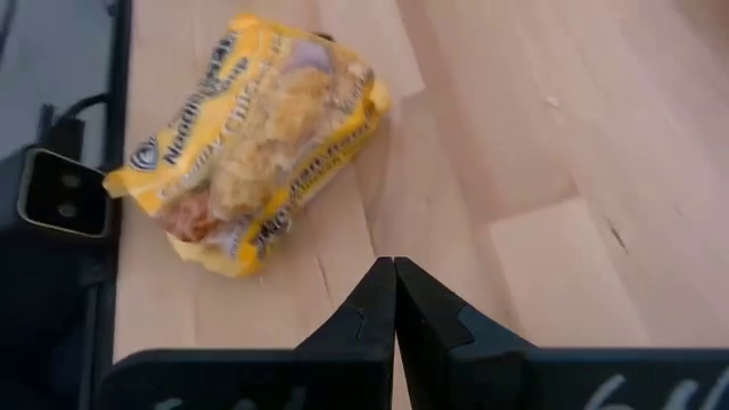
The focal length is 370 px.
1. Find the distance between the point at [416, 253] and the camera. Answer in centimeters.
About 16.6 centimeters
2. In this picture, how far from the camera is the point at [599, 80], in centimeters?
About 16.9 centimeters
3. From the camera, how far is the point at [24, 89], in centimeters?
About 30.0 centimeters
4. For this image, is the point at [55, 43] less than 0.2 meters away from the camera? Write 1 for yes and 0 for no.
0
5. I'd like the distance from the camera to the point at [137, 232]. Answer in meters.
About 0.216 meters
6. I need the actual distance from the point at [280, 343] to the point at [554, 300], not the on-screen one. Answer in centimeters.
About 11.9 centimeters
